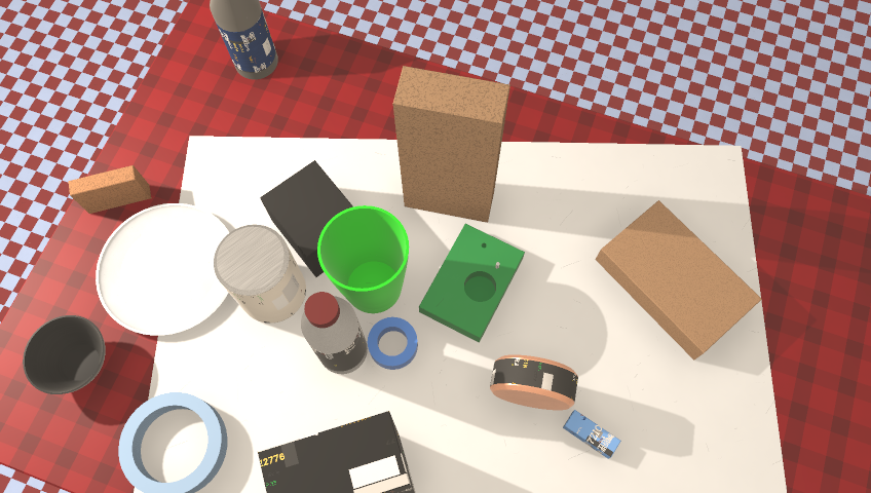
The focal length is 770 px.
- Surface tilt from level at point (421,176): 90 deg
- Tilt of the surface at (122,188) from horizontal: 89 deg
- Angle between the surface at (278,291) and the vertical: 0 deg
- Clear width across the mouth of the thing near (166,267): 5.9 in
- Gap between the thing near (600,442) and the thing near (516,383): 0.4 in
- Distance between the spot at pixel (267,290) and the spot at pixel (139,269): 8.2 in
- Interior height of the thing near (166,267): 0.3 in
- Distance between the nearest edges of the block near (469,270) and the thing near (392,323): 0.8 in
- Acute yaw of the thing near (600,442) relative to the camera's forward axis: 54 deg
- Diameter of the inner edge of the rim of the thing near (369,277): 3.2 in
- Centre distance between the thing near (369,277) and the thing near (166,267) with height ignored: 9.1 in
